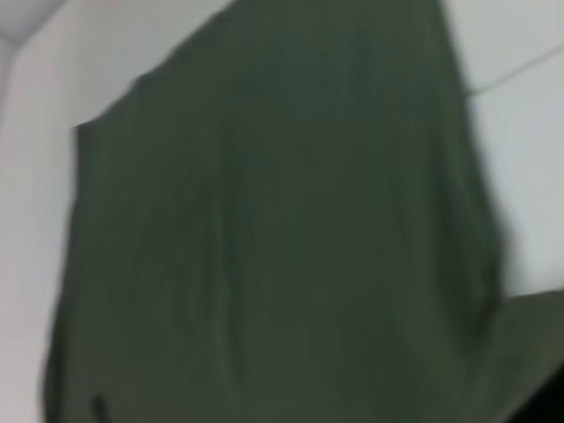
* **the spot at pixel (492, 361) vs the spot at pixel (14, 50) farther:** spot at pixel (14, 50)
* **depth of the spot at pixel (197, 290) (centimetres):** 54.4
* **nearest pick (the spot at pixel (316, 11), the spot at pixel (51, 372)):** spot at pixel (316, 11)
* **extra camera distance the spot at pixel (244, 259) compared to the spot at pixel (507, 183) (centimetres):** 14.5
